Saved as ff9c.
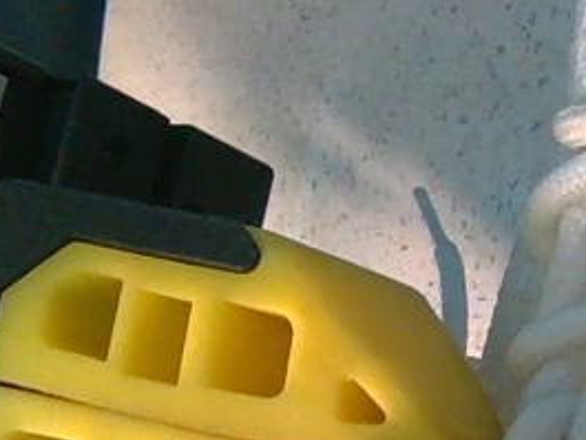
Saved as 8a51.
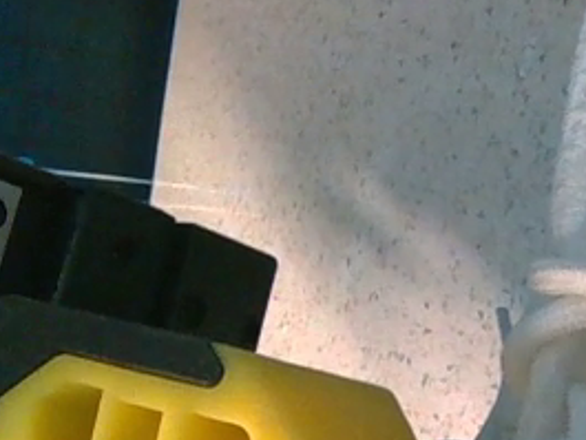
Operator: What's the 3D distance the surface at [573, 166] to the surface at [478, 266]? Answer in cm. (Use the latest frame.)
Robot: 10.5 centimeters
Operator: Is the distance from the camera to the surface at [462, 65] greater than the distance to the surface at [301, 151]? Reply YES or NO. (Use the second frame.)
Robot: NO
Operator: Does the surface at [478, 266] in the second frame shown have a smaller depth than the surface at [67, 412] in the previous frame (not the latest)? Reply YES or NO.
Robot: NO
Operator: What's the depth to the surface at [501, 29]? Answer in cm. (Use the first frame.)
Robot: 20.8 centimeters
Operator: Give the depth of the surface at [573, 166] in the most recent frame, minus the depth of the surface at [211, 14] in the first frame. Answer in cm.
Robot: -29.5 centimeters
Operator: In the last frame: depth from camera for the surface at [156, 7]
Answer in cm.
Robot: 71.0 centimeters
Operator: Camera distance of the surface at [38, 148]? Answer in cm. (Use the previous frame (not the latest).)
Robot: 15.8 centimeters
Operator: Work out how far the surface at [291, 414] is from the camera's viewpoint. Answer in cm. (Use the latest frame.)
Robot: 10.9 centimeters
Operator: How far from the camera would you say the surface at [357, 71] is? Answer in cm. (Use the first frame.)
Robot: 27.8 centimeters
